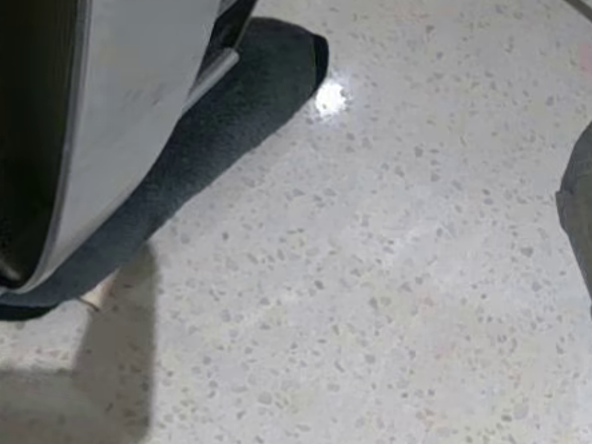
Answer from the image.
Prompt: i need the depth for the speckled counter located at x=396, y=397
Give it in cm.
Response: 30.8 centimeters

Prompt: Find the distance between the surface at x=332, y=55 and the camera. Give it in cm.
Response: 35.8 centimeters

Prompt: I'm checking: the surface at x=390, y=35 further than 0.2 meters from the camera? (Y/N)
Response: Y

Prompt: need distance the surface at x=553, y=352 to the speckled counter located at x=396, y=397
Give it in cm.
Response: 6.9 centimeters

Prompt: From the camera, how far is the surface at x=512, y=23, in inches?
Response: 15.7 inches

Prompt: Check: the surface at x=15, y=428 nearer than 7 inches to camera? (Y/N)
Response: N

